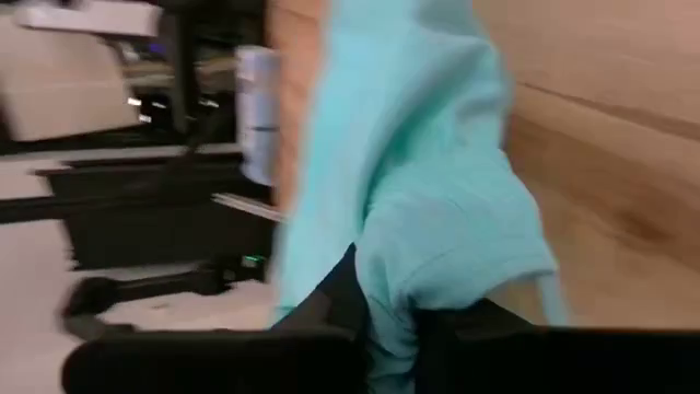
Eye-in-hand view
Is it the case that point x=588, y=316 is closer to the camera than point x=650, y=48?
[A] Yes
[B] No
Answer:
[B] No
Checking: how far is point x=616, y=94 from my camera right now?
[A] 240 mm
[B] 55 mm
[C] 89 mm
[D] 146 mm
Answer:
[D] 146 mm
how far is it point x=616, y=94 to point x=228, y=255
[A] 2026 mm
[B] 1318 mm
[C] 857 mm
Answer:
[C] 857 mm
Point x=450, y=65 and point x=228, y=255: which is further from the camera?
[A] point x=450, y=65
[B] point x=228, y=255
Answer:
[B] point x=228, y=255
